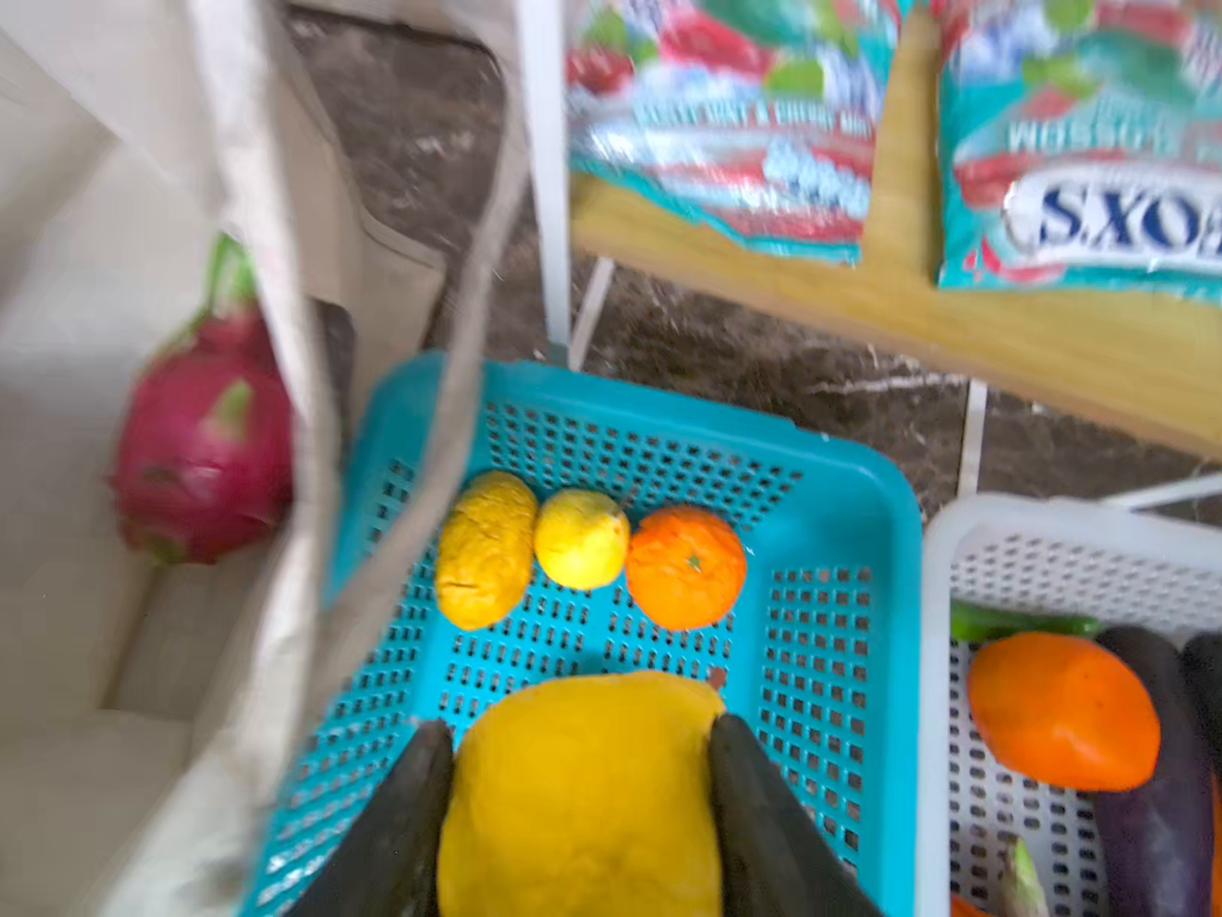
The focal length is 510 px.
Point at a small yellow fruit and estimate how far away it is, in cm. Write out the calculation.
Position in the image: (581, 536)
Edge pixels: (536, 530), (627, 550)
Size in pixels = √((627 - 536)² + (550 - 530)²) = 93 px
Real size ≈ 5.2 cm
Distance = focal length · real size / size in pixels = 510 · 5.2 / 93 = 28.5 cm
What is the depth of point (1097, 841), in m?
0.296
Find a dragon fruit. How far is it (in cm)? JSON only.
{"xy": [205, 456], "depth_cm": 25.4}
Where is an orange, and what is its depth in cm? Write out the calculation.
Position in the image: (688, 562)
Edge pixels: (626, 573), (745, 562)
Size in pixels = √((745 - 626)² + (573 - 562)²) = 120 px
Real size ≈ 6.5 cm
Distance = focal length · real size / size in pixels = 510 · 6.5 / 120 = 27.6 cm
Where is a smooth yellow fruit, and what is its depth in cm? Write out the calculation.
Position in the image: (577, 829)
Edge pixels: (452, 794), (709, 794)
Size in pixels = 709 - 452 = 257 px
Real size ≈ 3.9 cm
Distance = focal length · real size / size in pixels = 510 · 3.9 / 257 = 7.7 cm
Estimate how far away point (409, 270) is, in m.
0.378
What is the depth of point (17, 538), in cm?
26.1
